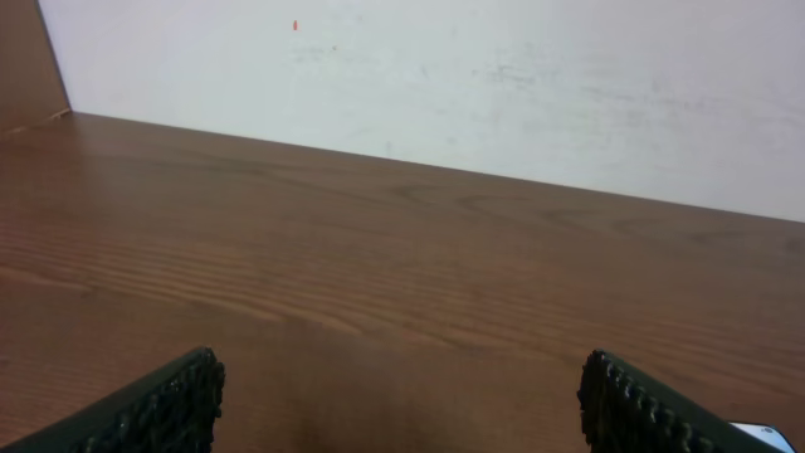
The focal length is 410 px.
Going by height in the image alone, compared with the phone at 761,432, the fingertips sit higher.
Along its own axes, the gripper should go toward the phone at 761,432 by 24.8 cm right and 18.0 cm down.
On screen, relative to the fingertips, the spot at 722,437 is lower.
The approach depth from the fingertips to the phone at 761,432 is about 12.1 cm.
